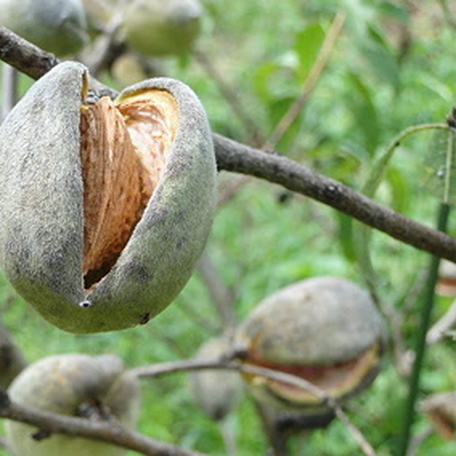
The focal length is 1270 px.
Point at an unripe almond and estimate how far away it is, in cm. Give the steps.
Pixel: (101, 198)
Opposite edges: (79, 329), (127, 89)
Size in pixels = √((127 − 79)² + (329 − 89)²) = 245 px
True size ≈ 3.4 cm
Depth = focal length × true size ÷ size in pixels = 1270 × 3.4 ÷ 245 = 17.6 cm
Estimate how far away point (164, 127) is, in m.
0.190
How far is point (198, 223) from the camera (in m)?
0.175
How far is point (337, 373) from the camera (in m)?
0.318
